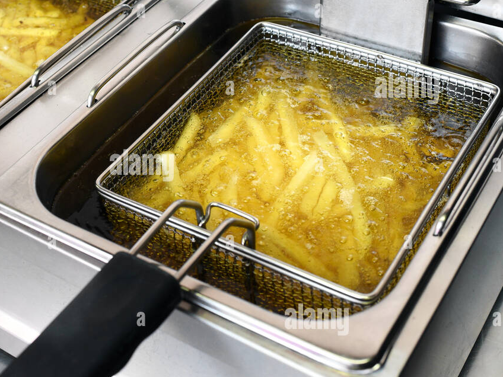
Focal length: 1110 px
Tell me: the basket rim at pixel (268, 258) or pixel (286, 175), which is nearer the camera? Reply in plain English.
Looking at the basket rim at pixel (268, 258) and pixel (286, 175), what sits nearer the lens is the basket rim at pixel (268, 258).
Tell me: pixel (210, 336) or pixel (443, 59), which is nearer the camera? Reply in plain English.
Looking at pixel (210, 336) and pixel (443, 59), what sits nearer the lens is pixel (210, 336).
What's the range from the camera to the basket handle at pixel (90, 335)? Reply in plain English.
The camera is separated from the basket handle at pixel (90, 335) by 543 mm.
